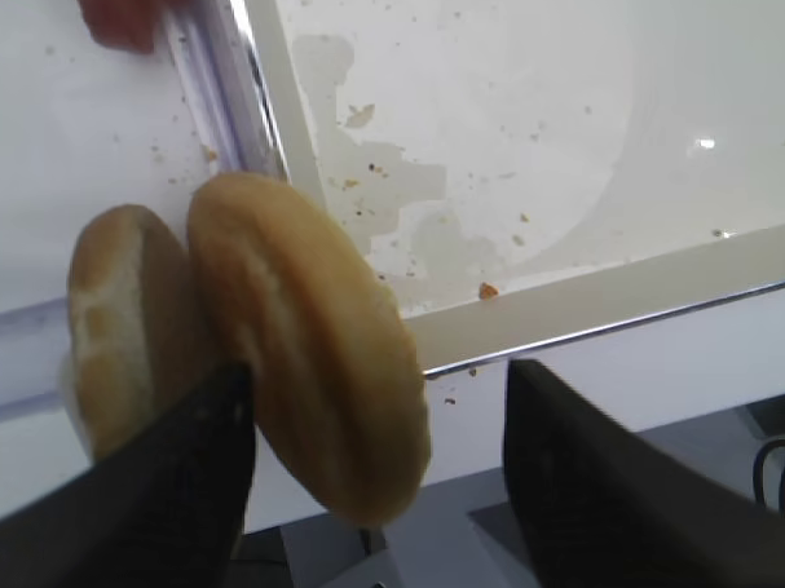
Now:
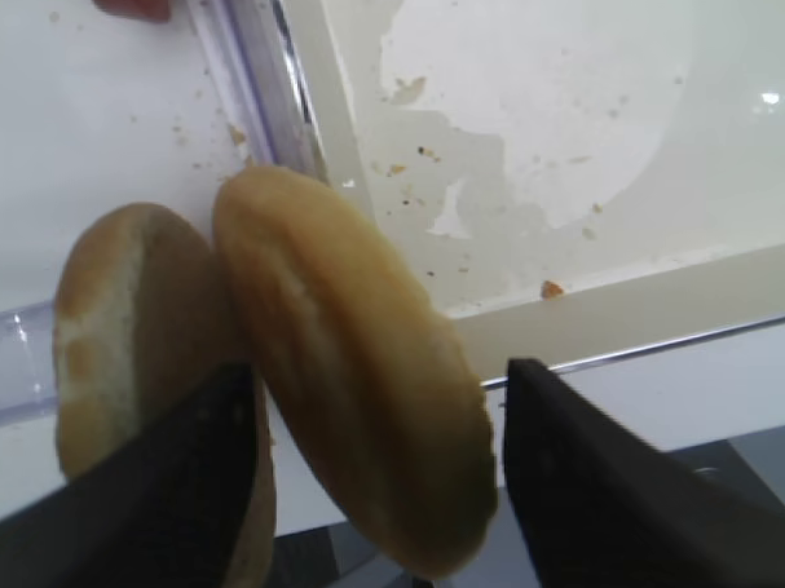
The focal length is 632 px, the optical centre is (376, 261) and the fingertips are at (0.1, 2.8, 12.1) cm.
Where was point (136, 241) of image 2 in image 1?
[135, 229]
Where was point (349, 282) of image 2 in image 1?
[305, 255]
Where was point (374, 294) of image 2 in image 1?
[329, 261]
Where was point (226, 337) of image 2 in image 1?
[200, 337]
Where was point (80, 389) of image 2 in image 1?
[100, 346]
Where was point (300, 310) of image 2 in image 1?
[263, 286]
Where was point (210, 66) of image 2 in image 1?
[186, 94]
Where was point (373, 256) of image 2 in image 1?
[326, 234]
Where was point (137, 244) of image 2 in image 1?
[137, 232]
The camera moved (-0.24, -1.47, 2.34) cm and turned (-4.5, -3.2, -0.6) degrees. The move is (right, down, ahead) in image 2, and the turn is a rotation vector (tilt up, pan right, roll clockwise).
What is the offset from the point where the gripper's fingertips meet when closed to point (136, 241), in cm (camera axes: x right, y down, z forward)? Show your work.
Same point in image 1: (135, 229)
Lens distortion: small
Corrected for the turn = (135, 229) rotated by (4.5, 3.2, 0.6) degrees = (174, 178)
Parallax in y = 178 - 241 = -63 px
Pixels from centre = 178 - 261 = -83 px
Depth = (focal length * move down - pixels from centre * move ahead) / parallax = (632 * (-1.47) - (-83) * 2.34) / (-63) = (-929.04 - (-194.22)) / (-63) = -734.82 / (-63) = 11.7 cm
Right of the camera = (x - centre x) * depth / focal length = (136 - 376) * 11.7 / 632 = -4.4 cm
Down from the camera = (y - centre y) * depth / focal length = (241 - 261) * 11.7 / 632 = -0.4 cm
From the fingertips = (right, down, depth) - fingertips = (-4.4, -0.4, 11.7) - (0.1, 2.8, 12.1) = (-4.5, -3.2, -0.4) cm
Between the fingers? no
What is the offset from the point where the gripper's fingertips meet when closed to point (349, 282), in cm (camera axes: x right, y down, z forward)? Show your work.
Same point in image 1: (305, 255)
Lens distortion: small
Corrected for the turn = (305, 255) rotated by (4.5, 3.2, 0.6) degrees = (341, 205)
Parallax in y = 205 - 282 = -77 px
Pixels from centre = 205 - 261 = -56 px
Depth = (focal length * move down - pixels from centre * move ahead) / parallax = (632 * (-1.47) - (-56) * 2.34) / (-77) = (-929.04 - (-131.04)) / (-77) = -798 / (-77) = 10.4 cm
Right of the camera = (x - centre x) * depth / focal length = (349 - 376) * 10.4 / 632 = -0.4 cm
Down from the camera = (y - centre y) * depth / focal length = (282 - 261) * 10.4 / 632 = 0.3 cm
From the fingertips = (right, down, depth) - fingertips = (-0.4, 0.3, 10.4) - (0.1, 2.8, 12.1) = (-0.5, -2.5, -1.7) cm
Between the fingers? no
